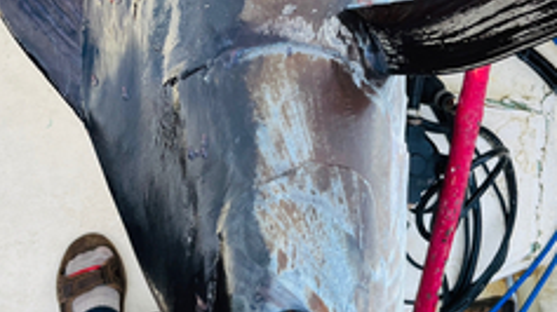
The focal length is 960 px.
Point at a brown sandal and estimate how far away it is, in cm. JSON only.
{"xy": [88, 275], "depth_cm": 149.2}
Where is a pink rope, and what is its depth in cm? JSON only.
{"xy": [435, 261], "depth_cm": 138.4}
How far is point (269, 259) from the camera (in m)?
0.832
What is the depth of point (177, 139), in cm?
88.2
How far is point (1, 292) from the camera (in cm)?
154.1
